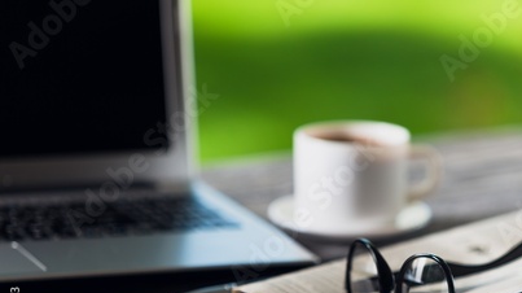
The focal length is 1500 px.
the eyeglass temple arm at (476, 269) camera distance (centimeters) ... 102.3
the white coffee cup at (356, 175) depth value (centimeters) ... 114.7
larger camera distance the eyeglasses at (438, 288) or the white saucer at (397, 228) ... white saucer
